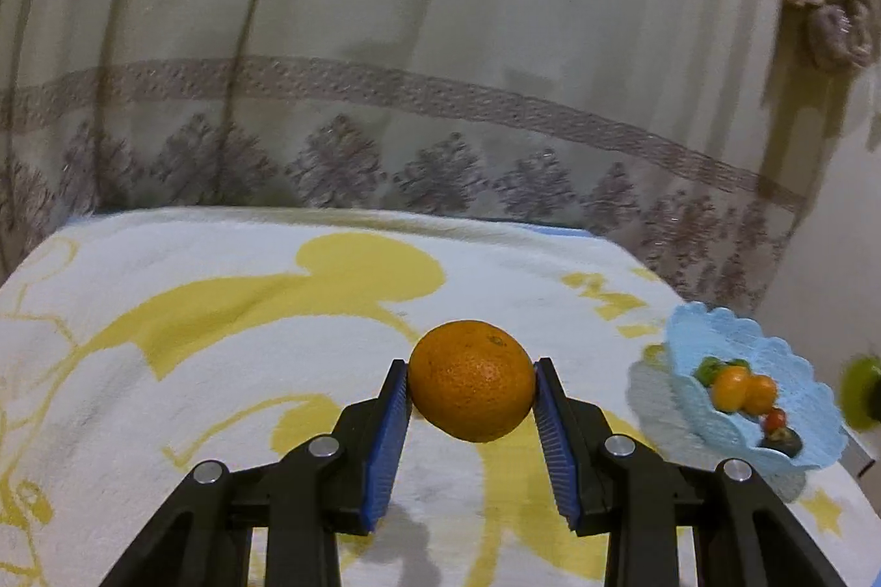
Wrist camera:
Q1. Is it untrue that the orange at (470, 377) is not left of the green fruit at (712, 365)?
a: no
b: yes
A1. b

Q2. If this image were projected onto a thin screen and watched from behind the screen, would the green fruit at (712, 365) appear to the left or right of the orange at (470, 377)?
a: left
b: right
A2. a

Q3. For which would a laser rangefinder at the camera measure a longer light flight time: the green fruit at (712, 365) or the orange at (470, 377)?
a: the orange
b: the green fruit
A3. b

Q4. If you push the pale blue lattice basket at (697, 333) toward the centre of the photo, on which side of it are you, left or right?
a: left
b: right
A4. b

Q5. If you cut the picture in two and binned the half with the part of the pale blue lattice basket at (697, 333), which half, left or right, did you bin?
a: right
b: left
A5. a

